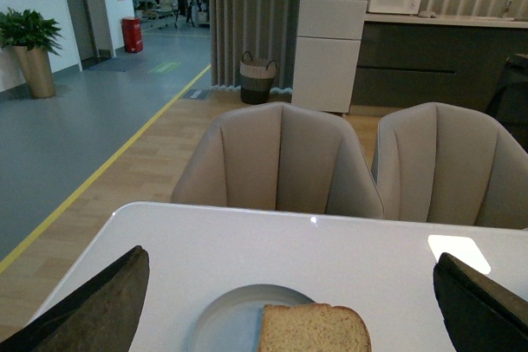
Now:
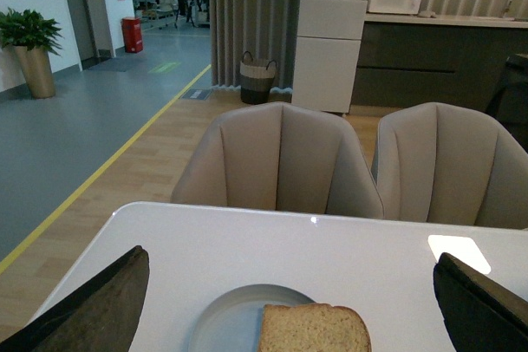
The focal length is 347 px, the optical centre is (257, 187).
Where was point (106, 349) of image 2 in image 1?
on the gripper
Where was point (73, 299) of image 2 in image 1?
on the gripper
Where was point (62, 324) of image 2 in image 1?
on the gripper
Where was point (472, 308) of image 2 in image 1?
on the gripper
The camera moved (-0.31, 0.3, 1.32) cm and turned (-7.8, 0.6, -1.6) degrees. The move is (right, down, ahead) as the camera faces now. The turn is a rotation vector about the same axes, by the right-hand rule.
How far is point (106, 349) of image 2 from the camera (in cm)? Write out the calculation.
Match in image 1: it moves with the camera, so can't triangulate
Depth ≈ 7.8 cm
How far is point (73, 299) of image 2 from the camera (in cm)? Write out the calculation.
Match in image 1: it moves with the camera, so can't triangulate
Depth ≈ 7.4 cm
